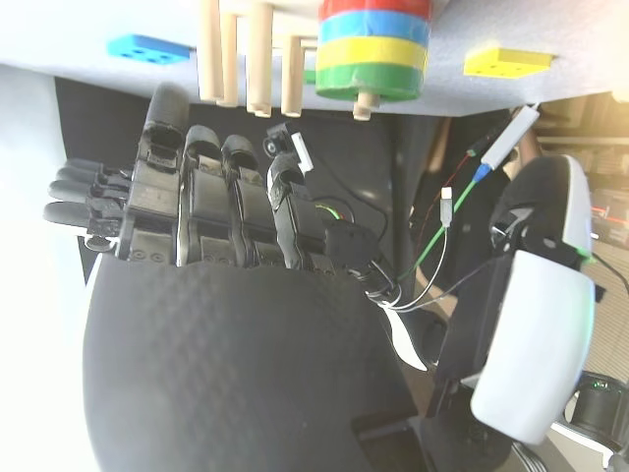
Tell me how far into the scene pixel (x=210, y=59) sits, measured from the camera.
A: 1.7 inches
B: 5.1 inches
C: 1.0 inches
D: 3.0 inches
B: 5.1 inches
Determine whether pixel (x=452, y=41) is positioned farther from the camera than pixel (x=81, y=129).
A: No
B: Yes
A: No
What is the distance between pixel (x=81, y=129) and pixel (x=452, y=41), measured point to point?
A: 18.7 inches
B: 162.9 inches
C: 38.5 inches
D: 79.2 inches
A: 18.7 inches
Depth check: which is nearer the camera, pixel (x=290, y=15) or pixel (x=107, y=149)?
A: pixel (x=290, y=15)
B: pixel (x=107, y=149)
A: pixel (x=290, y=15)
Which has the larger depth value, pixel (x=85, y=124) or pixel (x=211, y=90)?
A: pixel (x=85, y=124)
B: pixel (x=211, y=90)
A: pixel (x=85, y=124)
